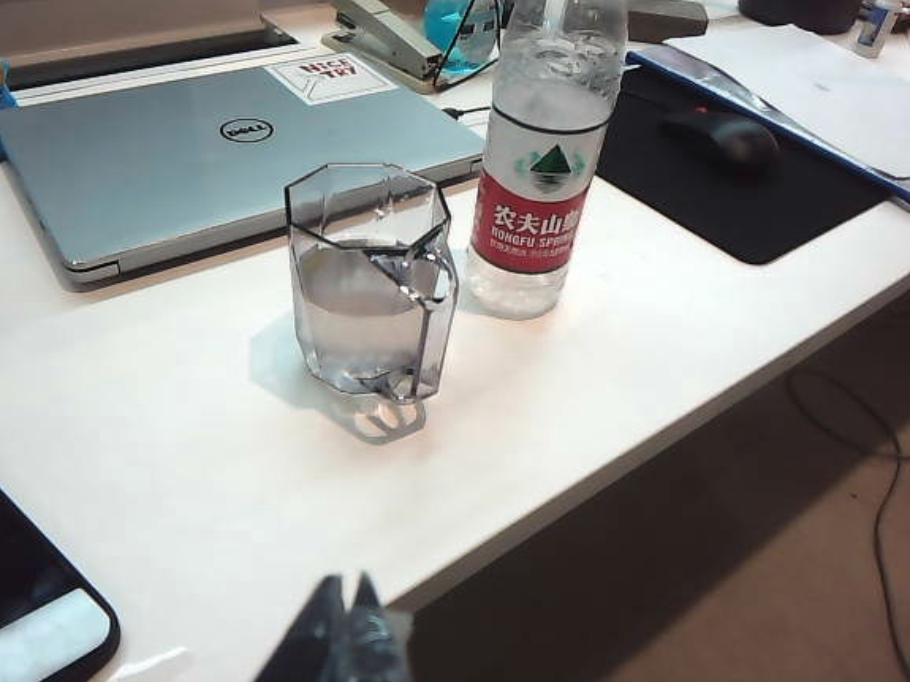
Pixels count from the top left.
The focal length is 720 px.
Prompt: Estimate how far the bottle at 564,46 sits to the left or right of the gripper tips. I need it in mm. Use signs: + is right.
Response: +76

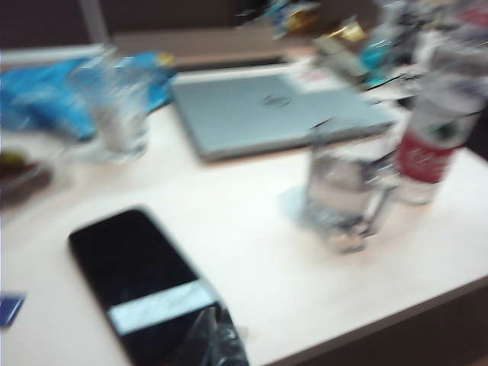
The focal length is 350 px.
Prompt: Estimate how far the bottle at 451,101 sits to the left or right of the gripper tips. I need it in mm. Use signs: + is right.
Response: +205

